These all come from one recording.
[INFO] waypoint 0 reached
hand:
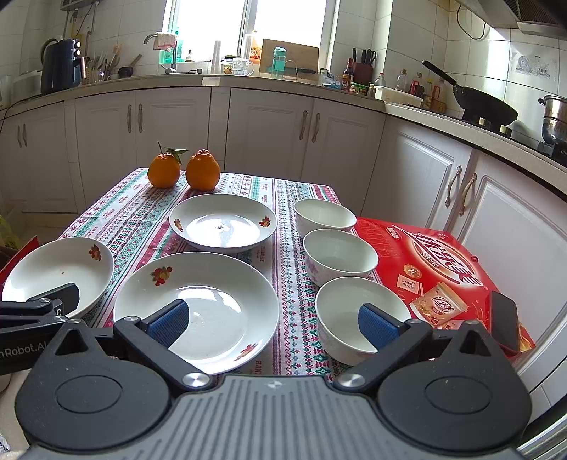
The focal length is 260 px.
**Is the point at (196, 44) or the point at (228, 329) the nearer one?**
The point at (228, 329).

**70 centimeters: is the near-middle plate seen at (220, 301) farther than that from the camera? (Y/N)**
N.

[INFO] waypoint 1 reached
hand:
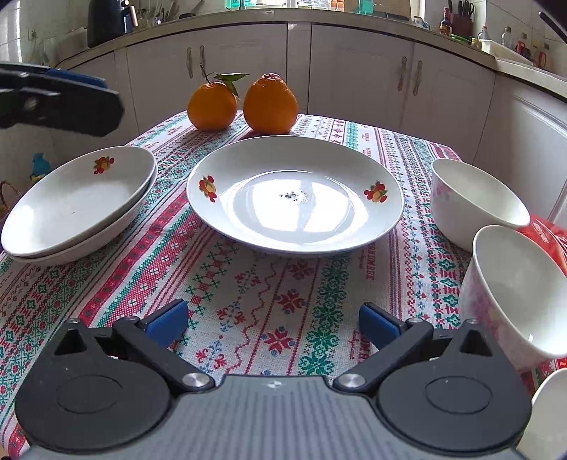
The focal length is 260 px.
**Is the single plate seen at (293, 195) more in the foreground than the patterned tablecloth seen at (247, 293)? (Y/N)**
N.

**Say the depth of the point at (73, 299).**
15.3 centimeters.

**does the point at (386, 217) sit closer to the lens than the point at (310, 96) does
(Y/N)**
Y.

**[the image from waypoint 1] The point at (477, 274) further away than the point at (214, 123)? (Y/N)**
N.

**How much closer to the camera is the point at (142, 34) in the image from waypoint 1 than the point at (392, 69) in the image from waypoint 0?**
41.3 centimeters.

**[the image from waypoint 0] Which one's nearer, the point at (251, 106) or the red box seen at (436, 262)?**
The red box seen at (436, 262).

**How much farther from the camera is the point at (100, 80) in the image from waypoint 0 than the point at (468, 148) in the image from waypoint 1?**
21.6 centimeters.

